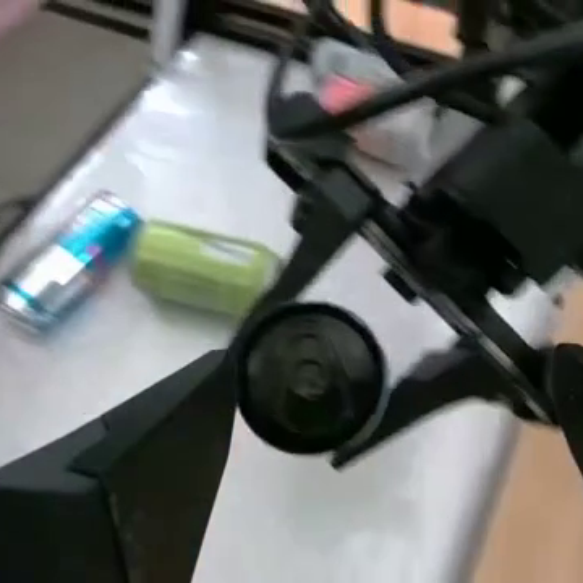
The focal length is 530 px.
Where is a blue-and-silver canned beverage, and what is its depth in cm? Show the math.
Pixel: (51, 280)
Endpoints: (12, 317), (130, 209)
Size in pixels = sqrt((130 - 12)^2 + (317 - 209)^2) = 160 px
Physical size ≈ 13.4 cm
Depth = focal length * physical size / size in pixels = 530 * 13.4 / 160 = 44.4 cm
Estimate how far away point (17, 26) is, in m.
2.042
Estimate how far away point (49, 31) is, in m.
2.032
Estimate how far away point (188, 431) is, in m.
0.078
